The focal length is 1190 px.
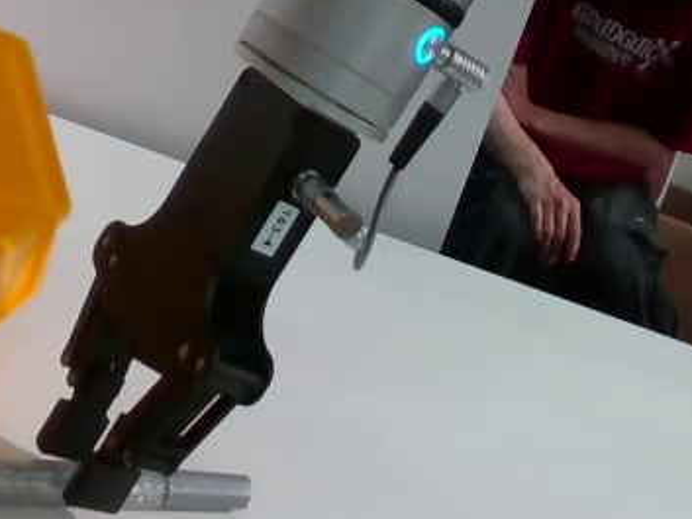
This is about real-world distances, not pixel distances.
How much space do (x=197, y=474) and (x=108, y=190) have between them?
0.990ft

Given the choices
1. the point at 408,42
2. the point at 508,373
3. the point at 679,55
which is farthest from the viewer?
the point at 679,55

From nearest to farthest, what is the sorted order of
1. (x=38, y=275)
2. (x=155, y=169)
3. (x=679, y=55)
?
1. (x=38, y=275)
2. (x=155, y=169)
3. (x=679, y=55)

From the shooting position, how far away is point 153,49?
2.603 feet

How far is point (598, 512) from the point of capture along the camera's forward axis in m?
0.529

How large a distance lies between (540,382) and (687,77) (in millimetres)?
1315

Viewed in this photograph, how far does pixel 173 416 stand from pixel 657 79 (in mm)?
1613

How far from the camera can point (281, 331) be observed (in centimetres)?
59.1

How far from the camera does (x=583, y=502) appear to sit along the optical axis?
53.4cm

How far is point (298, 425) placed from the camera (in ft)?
1.677

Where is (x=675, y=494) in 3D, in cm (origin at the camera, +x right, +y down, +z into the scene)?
(15.3, 10.9, 57.0)

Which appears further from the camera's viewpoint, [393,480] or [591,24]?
[591,24]

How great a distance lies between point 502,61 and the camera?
2.546ft

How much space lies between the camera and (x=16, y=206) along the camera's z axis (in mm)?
475

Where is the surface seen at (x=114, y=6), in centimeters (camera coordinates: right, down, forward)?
(-15.4, -16.9, 78.7)

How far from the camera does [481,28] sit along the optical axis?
0.770 meters

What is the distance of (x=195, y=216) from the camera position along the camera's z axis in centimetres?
36.1

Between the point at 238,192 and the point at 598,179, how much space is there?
163.4 cm

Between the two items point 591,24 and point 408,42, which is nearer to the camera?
point 408,42

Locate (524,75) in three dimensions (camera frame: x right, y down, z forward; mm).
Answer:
(291, -301, 1947)

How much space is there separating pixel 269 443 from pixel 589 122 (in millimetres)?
1508

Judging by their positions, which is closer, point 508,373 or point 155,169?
point 508,373

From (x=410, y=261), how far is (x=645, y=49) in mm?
1197
